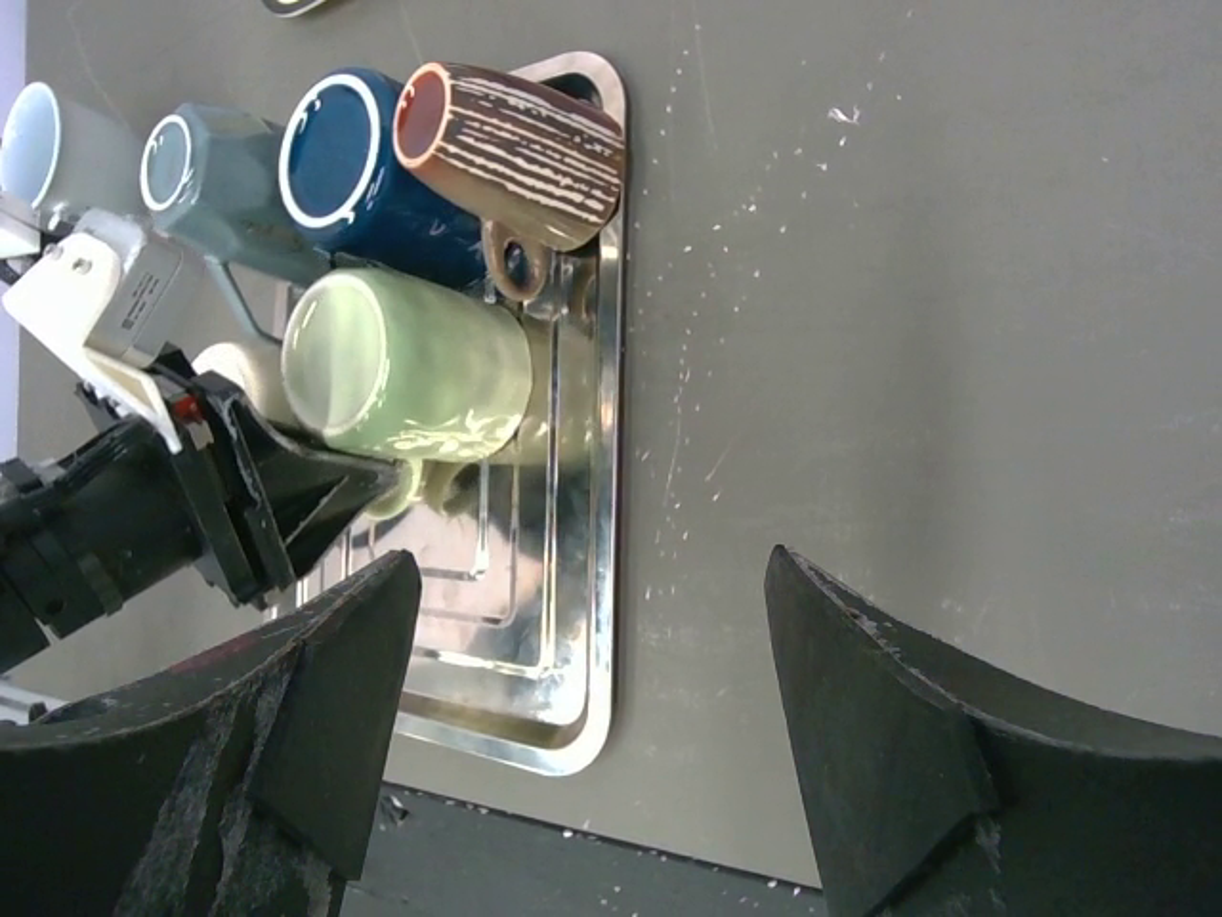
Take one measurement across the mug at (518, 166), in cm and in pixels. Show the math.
Physical span ≈ 9.8 cm
Opposite edges: (420, 68), (590, 238)
Apparent span = √((590 - 420)² + (238 - 68)²) = 240 px
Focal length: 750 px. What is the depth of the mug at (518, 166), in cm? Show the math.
Depth = focal length · physical span / apparent span = 750 · 9.8 / 240 = 30.6 cm
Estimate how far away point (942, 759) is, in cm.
7.4
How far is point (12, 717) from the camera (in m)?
0.683
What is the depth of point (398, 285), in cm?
32.6
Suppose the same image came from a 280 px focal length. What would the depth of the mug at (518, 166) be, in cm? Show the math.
Depth = focal length · physical span / apparent span = 280 · 9.8 / 240 = 11.4 cm
